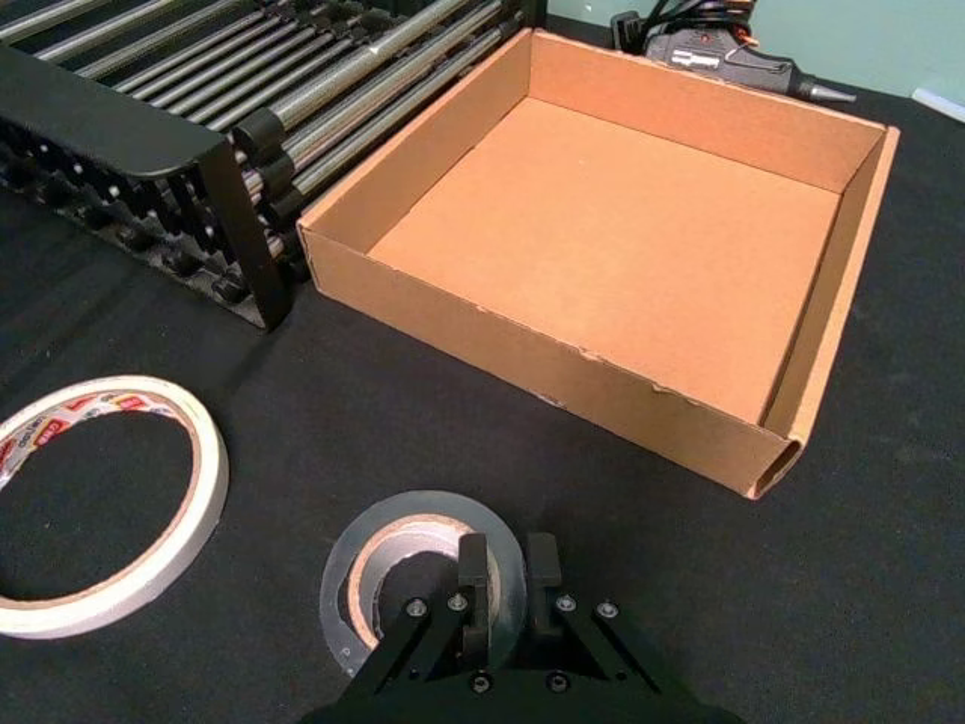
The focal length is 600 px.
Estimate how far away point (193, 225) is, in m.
0.238
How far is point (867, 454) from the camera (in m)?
0.219
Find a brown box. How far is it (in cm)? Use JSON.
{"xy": [628, 234], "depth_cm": 29.2}
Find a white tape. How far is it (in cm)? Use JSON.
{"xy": [82, 611], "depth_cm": 17.6}
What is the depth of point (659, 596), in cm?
18.9
